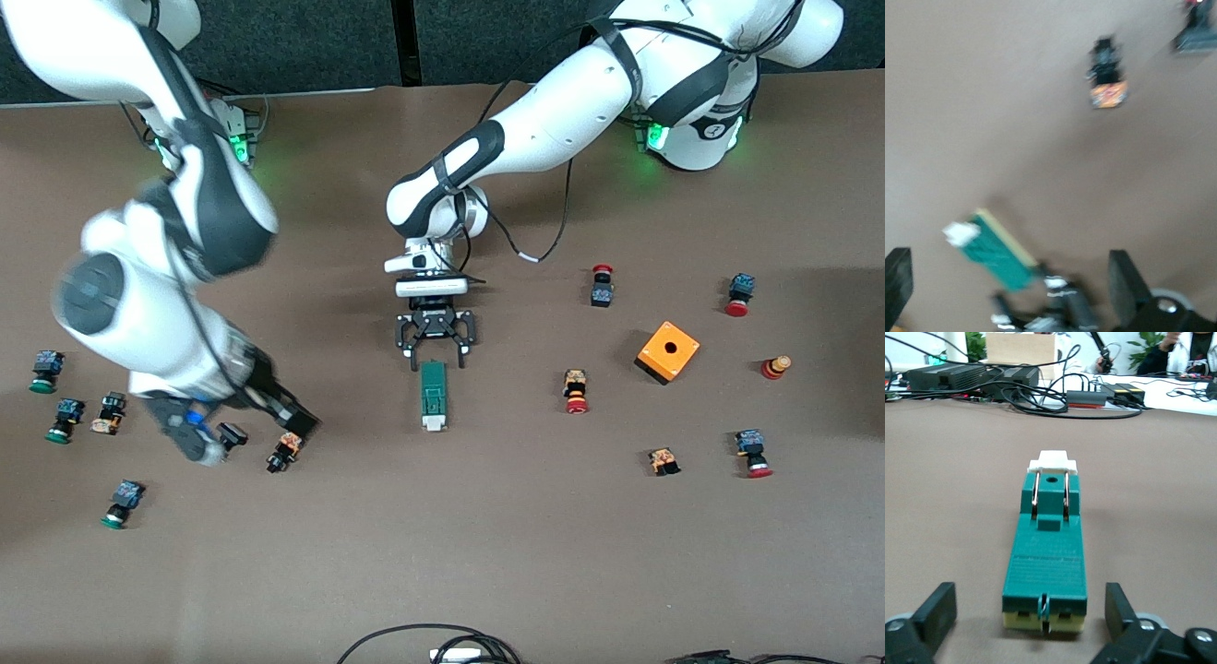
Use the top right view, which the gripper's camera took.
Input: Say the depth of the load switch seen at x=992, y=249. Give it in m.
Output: 0.442 meters
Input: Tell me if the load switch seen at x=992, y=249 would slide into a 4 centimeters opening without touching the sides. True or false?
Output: false
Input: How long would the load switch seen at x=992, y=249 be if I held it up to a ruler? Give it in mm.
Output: 121 millimeters
